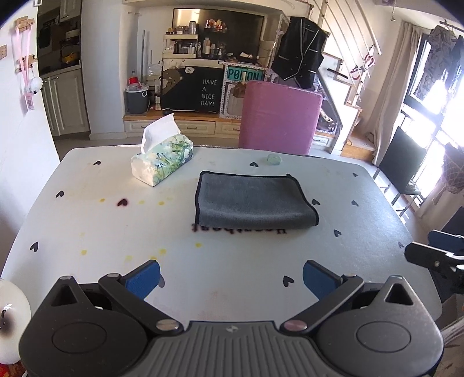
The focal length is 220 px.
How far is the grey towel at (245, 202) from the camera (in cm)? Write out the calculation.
Physical size ≈ 30.0 cm
Endpoints: (194, 201), (313, 205)
Apparent size = √((313 − 194)² + (205 − 201)²) = 119 px
Distance = focal length × physical size ÷ apparent size = 220 × 30.0 ÷ 119 = 55.5 cm
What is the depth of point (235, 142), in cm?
216.6
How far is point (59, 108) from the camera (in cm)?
163.0
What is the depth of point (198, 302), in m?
0.358
